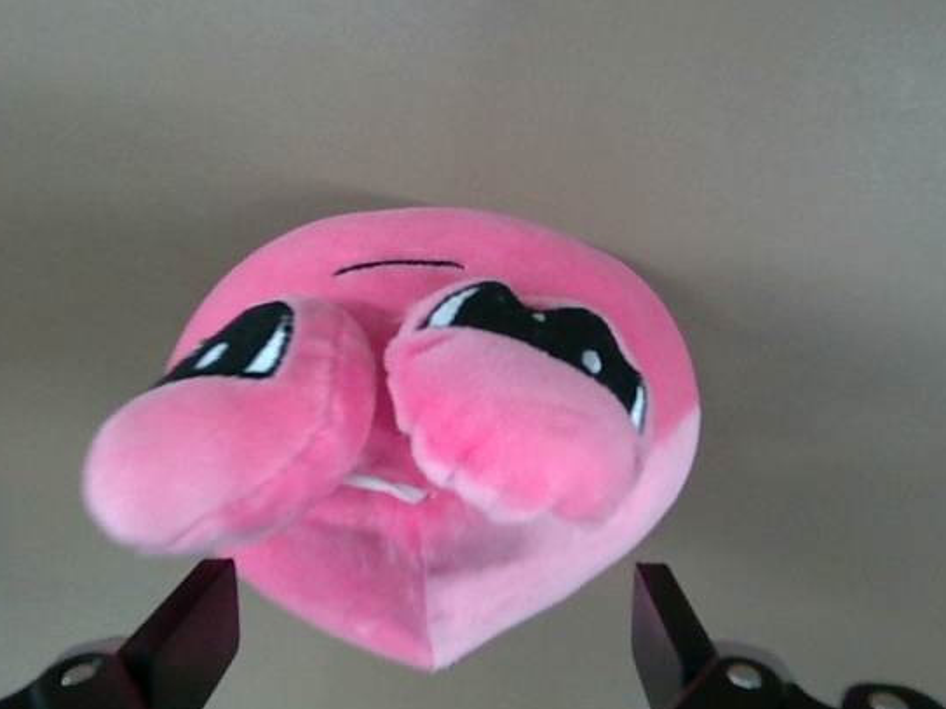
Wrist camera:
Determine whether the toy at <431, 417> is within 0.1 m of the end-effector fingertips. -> yep
